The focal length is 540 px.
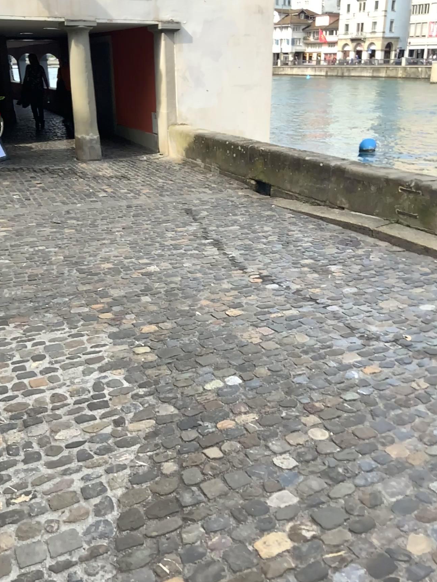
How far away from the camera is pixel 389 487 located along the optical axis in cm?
209

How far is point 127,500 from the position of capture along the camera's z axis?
200 centimetres

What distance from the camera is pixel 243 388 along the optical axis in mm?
2733

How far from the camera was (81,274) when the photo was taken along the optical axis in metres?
4.12

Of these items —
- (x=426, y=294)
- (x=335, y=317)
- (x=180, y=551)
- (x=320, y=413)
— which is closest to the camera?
(x=180, y=551)

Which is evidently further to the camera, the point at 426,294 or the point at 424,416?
the point at 426,294

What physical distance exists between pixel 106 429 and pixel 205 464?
1.62 feet

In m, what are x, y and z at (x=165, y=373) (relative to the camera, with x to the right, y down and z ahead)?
(-0.28, 0.43, 2.84)

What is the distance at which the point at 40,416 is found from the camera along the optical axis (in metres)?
2.45

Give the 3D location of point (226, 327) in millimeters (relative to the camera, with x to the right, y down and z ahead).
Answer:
(48, 227, 3369)

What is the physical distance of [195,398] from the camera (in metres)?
2.63

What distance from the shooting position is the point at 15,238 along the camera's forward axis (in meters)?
4.92

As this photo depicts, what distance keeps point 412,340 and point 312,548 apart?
5.82 feet

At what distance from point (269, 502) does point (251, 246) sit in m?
3.20

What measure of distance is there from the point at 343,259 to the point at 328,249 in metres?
0.30

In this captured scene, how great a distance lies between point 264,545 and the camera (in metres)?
1.82

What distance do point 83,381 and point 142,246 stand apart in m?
2.24

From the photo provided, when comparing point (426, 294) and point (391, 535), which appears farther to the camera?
point (426, 294)

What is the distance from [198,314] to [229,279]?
699 millimetres

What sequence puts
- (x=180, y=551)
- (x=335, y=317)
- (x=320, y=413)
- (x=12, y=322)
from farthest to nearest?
(x=335, y=317) → (x=12, y=322) → (x=320, y=413) → (x=180, y=551)

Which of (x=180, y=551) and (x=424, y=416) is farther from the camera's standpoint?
(x=424, y=416)

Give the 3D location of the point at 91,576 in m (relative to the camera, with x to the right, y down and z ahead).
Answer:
(-0.39, 0.89, 1.70)

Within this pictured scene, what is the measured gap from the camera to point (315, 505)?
1.99 m
